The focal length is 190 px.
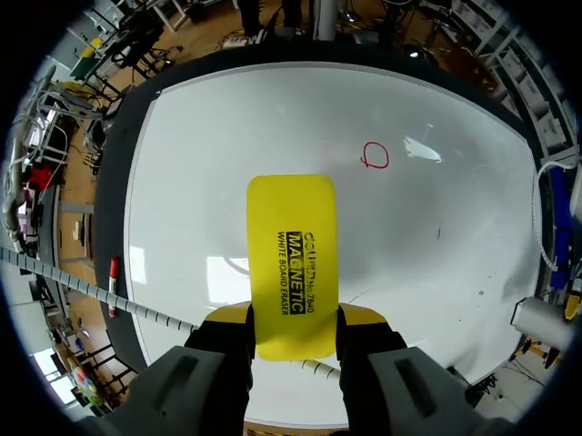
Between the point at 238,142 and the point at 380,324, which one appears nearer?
the point at 380,324

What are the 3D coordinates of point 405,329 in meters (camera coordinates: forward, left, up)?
(0.181, -0.134, -0.132)

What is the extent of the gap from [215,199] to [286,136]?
0.359 ft

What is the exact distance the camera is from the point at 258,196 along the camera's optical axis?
3.77 inches

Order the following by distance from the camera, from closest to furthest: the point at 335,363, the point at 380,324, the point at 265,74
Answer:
the point at 380,324, the point at 335,363, the point at 265,74

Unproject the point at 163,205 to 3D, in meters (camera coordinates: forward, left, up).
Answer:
(0.213, 0.179, 0.023)

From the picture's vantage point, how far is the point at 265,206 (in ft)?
0.312

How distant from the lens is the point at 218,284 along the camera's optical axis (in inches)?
7.95

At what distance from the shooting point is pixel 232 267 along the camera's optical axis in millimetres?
201

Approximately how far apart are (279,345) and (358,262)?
0.131m

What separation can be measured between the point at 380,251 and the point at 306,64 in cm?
27.2

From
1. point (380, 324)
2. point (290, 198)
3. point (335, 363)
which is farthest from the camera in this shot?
point (335, 363)

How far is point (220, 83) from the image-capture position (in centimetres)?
21.7

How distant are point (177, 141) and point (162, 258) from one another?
0.540 feet

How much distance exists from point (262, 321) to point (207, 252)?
146mm

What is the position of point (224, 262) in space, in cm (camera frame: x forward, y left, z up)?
(20.2, 8.1, -4.6)

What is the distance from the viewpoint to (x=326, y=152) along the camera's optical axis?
0.199 metres

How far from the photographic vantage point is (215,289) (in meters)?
0.202

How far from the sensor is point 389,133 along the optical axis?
0.194 metres

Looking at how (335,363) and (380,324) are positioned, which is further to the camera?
(335,363)

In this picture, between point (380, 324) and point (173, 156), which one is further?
point (173, 156)

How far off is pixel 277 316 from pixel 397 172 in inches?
7.61

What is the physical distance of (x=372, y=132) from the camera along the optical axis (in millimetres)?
196
